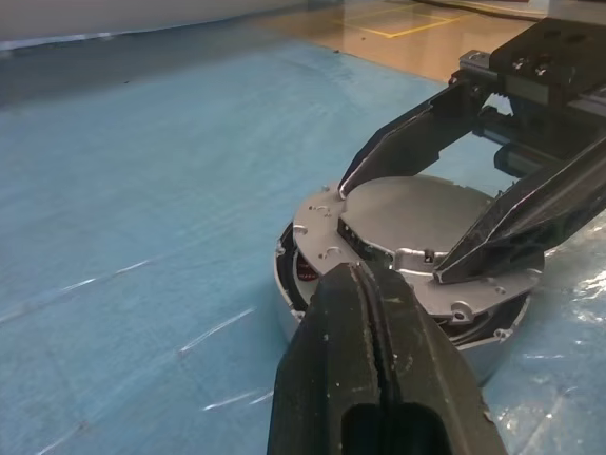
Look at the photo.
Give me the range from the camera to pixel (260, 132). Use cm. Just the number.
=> 31.7
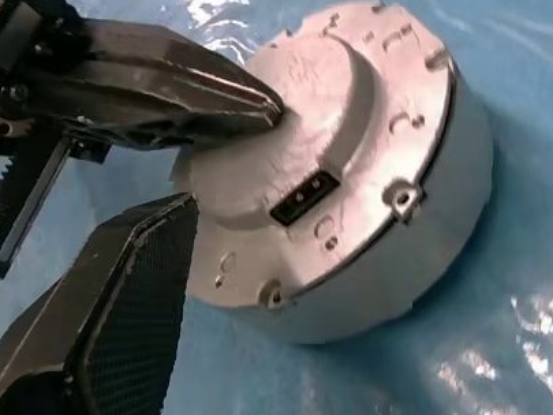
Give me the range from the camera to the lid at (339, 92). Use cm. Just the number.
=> 12.3
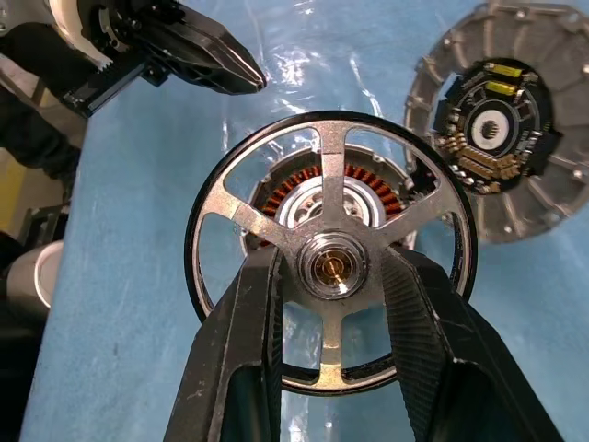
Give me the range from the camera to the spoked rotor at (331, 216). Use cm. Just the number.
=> 9.6
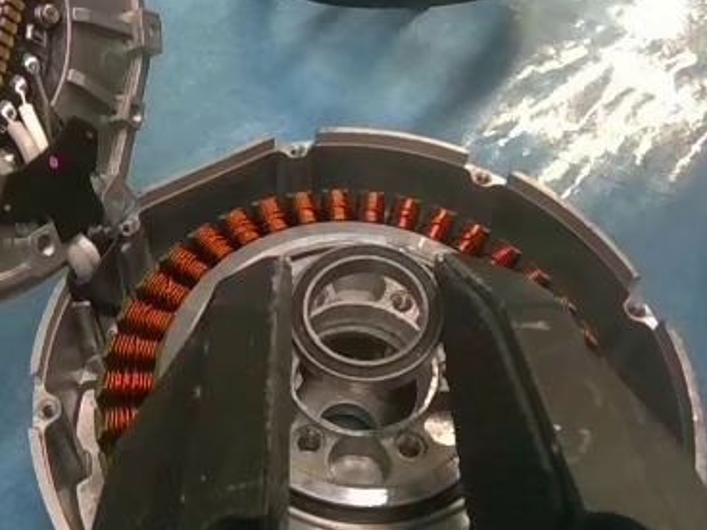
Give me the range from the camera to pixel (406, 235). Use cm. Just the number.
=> 13.0
